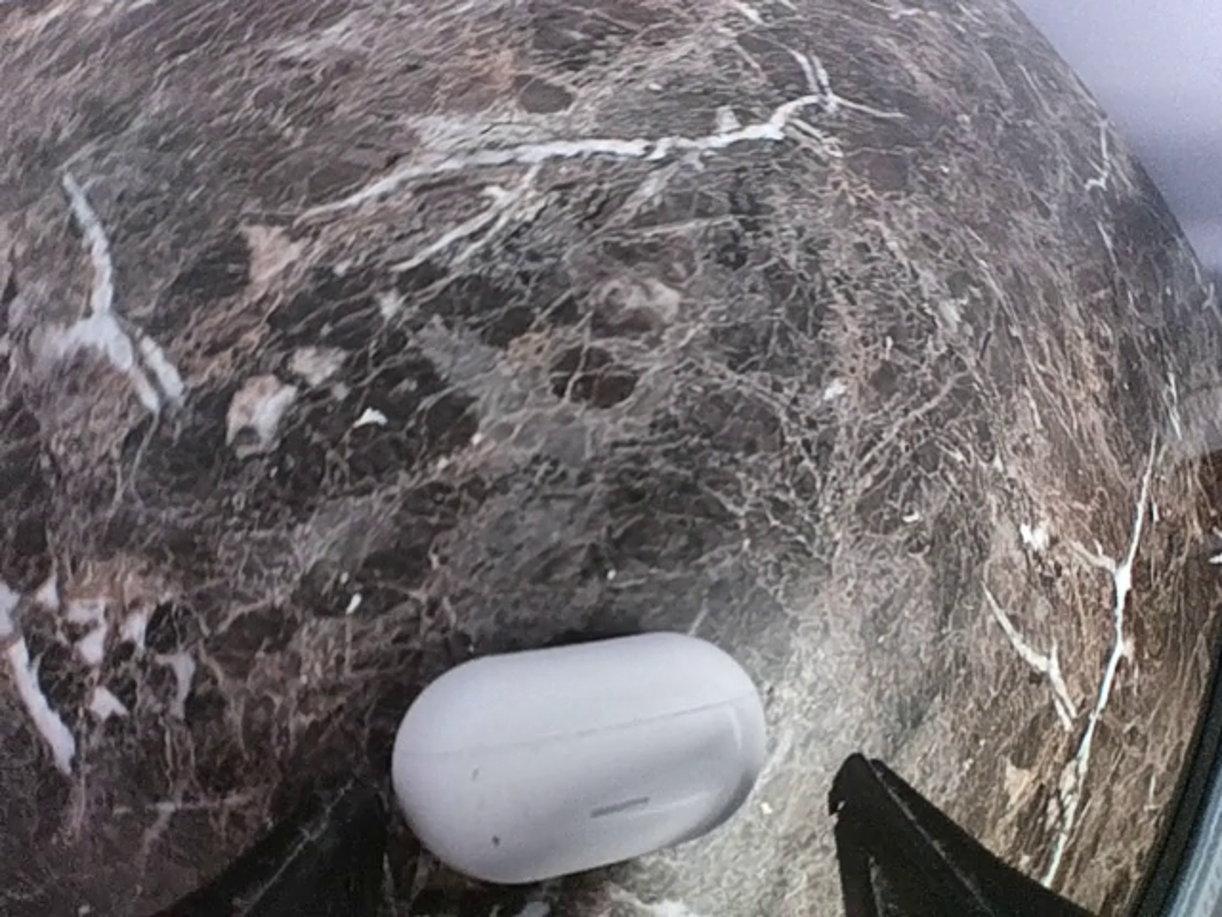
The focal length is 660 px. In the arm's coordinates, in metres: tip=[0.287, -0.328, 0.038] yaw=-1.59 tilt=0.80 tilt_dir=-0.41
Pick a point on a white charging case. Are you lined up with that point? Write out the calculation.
White charging case: pixel (566, 759)
Spot straight below the gripper: (608, 807)
Gap right in the picture ≈ -0.007 m
Gap up in the picture ≈ 0.009 m
Picture right, in the arm's axes = (cos(yaw), sin(yaw)) = (cos(-1.59), sin(-1.59)) = (-0.019, -1.000)
Picture up, in the arm's axes = (-sin(yaw), cos(yaw)) = (1.000, -0.019)
Move = gap right × picture right + gap up × picture up = -0.007 × (-0.019, -1.000) + 0.009 × (1.000, -0.019) = (0.009, 0.007) m
Target = tip + move = (0.287, -0.328) + (0.009, 0.007) = (0.296, -0.321) m
Length of the move = √(0.009² + 0.007²) = 0.011 m
Lined up (within 0.02 m)? 0.011 < 0.02, so yes
